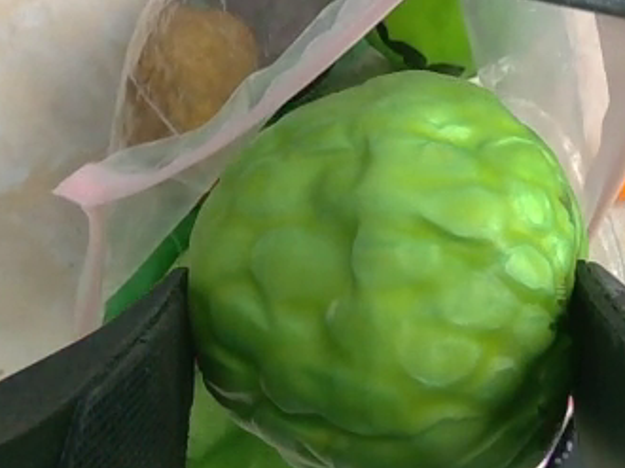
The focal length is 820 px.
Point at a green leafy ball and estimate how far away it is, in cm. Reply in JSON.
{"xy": [385, 285], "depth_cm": 11.3}
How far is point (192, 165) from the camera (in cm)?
15.8
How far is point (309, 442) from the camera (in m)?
0.12
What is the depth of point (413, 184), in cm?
11.7
